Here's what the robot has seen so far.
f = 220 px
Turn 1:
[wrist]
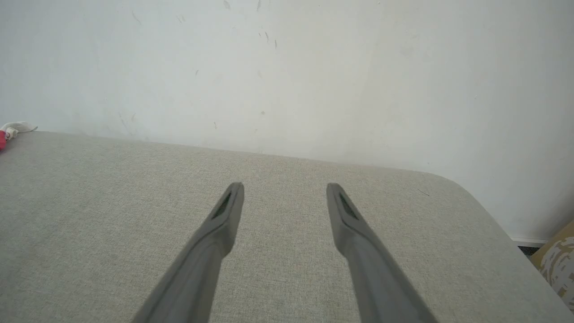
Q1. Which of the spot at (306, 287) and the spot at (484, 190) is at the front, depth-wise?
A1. spot at (306, 287)

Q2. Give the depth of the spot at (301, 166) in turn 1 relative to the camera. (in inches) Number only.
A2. 16.6

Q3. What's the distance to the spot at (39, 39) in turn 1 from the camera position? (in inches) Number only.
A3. 19.6

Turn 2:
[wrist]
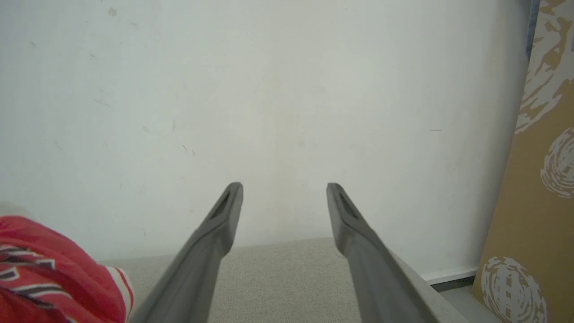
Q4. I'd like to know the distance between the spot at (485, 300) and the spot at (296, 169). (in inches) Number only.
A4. 28.4

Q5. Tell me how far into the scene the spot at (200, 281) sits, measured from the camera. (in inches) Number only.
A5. 2.7

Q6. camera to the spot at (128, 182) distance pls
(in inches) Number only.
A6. 20.7

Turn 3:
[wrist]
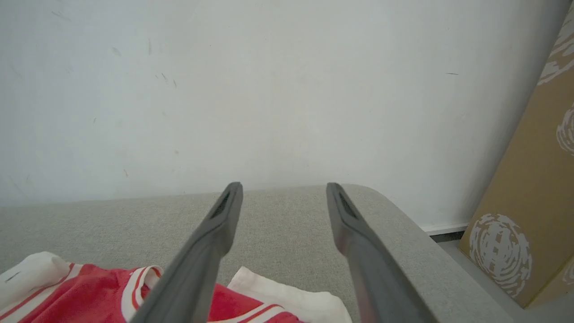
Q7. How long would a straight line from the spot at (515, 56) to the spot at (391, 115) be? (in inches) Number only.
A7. 13.5

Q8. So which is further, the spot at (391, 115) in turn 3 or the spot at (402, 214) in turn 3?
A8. spot at (391, 115) in turn 3

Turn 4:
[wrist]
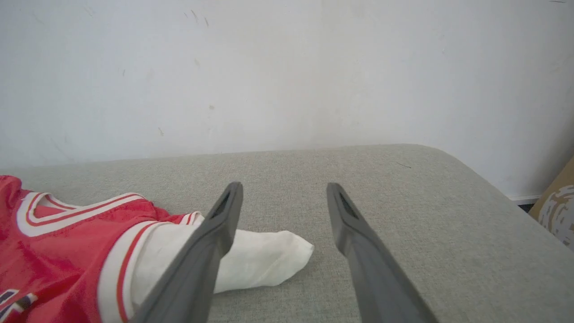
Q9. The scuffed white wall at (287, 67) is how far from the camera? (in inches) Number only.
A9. 16.7

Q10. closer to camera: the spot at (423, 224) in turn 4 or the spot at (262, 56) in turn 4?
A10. spot at (423, 224) in turn 4

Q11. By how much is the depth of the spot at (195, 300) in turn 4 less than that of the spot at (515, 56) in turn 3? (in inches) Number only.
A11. 18.0

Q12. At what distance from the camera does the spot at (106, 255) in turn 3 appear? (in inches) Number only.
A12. 10.7

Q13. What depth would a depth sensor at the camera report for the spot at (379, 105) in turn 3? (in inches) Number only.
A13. 20.8

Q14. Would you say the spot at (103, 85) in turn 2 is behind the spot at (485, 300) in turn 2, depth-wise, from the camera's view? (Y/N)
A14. N

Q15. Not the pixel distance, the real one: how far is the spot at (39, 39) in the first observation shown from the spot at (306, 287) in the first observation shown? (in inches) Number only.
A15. 31.2

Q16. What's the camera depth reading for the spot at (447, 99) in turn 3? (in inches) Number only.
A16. 21.5

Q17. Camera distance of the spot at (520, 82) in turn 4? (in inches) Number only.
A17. 17.5

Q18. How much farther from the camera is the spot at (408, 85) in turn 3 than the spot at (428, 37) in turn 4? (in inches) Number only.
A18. 4.8

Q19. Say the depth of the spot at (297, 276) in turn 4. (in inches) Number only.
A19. 7.1

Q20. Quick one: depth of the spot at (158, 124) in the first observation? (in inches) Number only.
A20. 23.3

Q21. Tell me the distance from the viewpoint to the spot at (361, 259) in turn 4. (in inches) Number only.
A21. 2.8

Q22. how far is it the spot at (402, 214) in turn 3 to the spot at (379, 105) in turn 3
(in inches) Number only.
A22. 10.4

